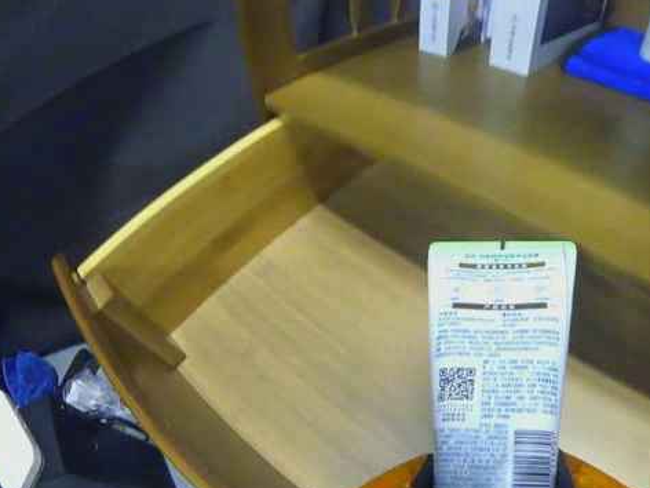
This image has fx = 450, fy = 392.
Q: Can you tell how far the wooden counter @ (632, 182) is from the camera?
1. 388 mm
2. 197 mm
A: 2.
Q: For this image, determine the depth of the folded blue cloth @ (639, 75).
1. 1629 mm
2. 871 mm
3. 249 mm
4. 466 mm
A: 3.
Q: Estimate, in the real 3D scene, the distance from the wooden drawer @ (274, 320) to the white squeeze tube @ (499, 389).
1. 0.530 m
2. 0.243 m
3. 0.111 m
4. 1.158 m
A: 2.
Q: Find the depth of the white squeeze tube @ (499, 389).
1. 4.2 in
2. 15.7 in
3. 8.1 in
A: 1.
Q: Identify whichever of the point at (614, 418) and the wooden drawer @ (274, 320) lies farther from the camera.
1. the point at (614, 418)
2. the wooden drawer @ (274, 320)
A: 2.
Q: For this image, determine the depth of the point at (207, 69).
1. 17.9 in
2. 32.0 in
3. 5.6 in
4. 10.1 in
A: 2.
